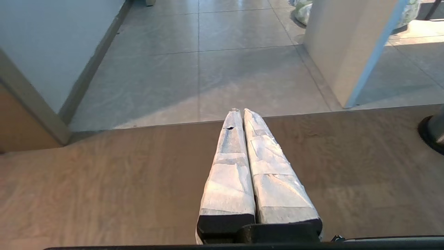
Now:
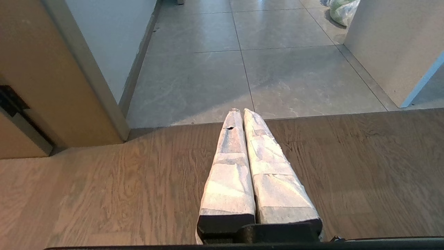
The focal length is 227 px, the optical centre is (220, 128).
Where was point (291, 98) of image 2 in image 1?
[239, 99]
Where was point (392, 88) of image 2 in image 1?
[338, 88]
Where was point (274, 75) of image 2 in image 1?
[227, 76]
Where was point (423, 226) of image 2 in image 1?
[340, 227]
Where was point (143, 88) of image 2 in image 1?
[94, 91]
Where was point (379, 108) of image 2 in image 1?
[324, 109]
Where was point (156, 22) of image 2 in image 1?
[121, 24]
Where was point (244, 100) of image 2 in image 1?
[190, 103]
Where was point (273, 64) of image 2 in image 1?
[228, 66]
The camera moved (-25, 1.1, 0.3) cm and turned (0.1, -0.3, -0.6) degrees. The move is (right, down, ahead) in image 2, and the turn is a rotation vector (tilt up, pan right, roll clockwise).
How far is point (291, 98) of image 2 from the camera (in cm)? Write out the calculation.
Same point in image 1: (239, 99)
Lens distortion: small
Without the rotation = (239, 99) rotated by (-0.1, 0.3, 0.6) degrees = (240, 100)
Disparity in x = 240 - 291 = -51 px
Pixels from centre = 240 - 220 = 20 px
Depth = (focal length × move right - pixels from centre × move ahead) / disparity = (227 × (-25) - 20 × 0.3) / (-51) = (-5675 - 6) / (-51) = -5681 / (-51) = 111.4 cm
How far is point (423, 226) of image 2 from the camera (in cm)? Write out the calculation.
Same point in image 1: (340, 227)
Lens distortion: small
Without the rotation = (340, 227) rotated by (-0.1, 0.3, 0.6) degrees = (341, 229)
Disparity in x = 341 - 423 = -82 px
Pixels from centre = 341 - 220 = 121 px
Depth = (focal length × move right - pixels from centre × move ahead) / disparity = (227 × (-25) - 121 × 0.3) / (-82) = (-5675 - 36.3) / (-82) = -5711.3 / (-82) = 69.7 cm
